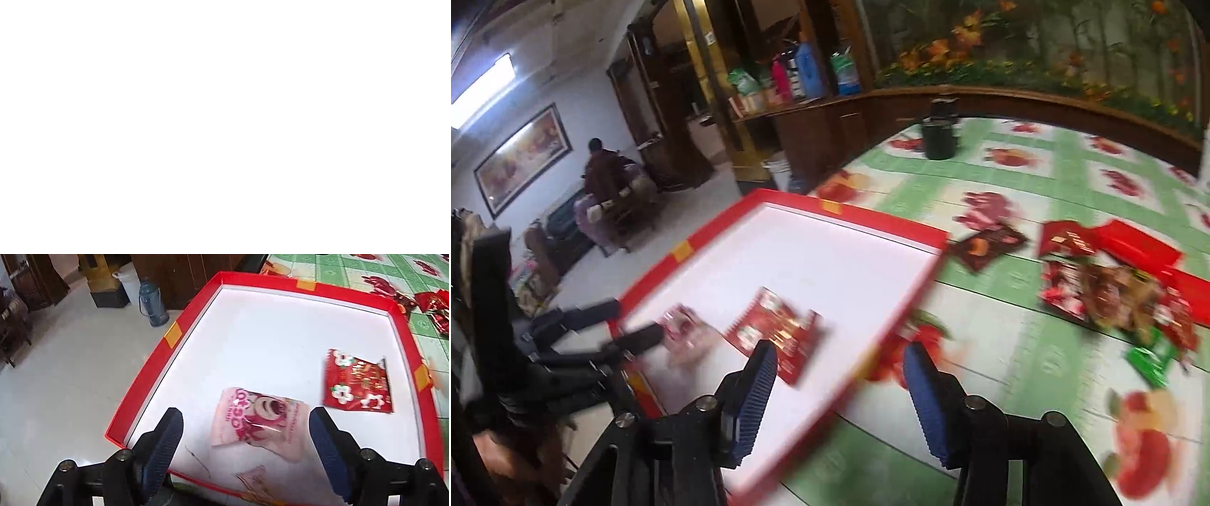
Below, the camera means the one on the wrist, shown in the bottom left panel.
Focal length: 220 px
camera range to the red-rimmed tray at (403, 330): 21.7 cm.
object width the pink bear-print packet at (260, 422): 3.9 cm.
